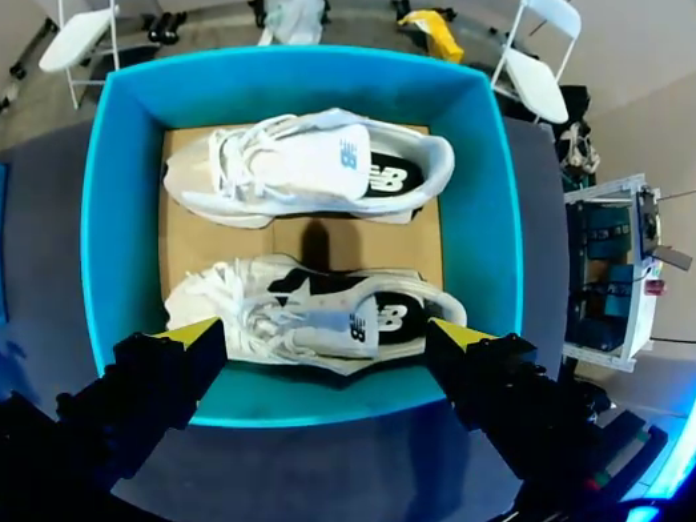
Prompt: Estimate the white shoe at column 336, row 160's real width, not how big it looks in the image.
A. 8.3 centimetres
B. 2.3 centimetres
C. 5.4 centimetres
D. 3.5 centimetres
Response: A.

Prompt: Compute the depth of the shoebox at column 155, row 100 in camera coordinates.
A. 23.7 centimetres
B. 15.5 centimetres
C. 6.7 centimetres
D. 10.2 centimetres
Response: A.

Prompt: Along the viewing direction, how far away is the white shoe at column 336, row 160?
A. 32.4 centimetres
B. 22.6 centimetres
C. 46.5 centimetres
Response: B.

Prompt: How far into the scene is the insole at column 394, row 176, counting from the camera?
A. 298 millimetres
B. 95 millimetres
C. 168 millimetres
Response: A.

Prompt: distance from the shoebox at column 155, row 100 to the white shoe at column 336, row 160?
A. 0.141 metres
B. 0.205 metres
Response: B.

